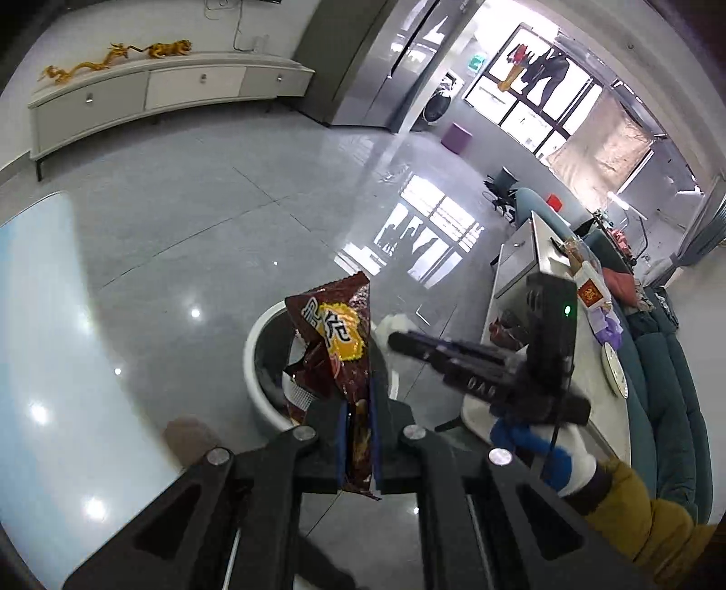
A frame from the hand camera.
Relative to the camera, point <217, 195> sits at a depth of 88.8 centimetres.
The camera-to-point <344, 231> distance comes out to 108.3 centimetres.
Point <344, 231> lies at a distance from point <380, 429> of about 105.4 centimetres.
